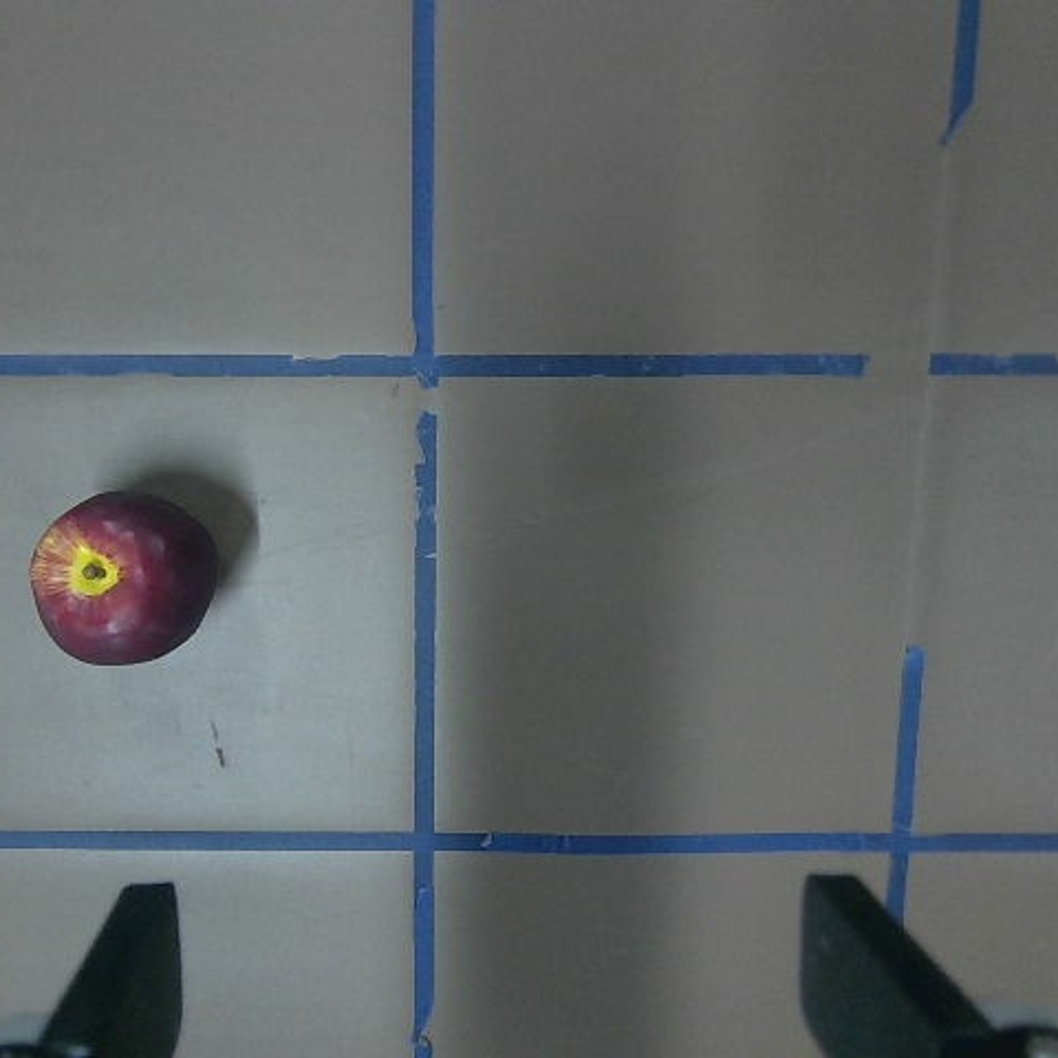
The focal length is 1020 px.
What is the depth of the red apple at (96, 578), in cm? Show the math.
True size ≈ 7.7 cm
Opposite edges: (31, 578), (217, 578)
Size in pixels = 217 − 31 = 186 px
Distance = focal length × true size ÷ size in pixels = 1020 × 7.7 ÷ 186 = 42.2 cm
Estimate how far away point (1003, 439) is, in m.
0.48
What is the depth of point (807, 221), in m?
0.47
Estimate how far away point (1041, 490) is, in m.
0.49
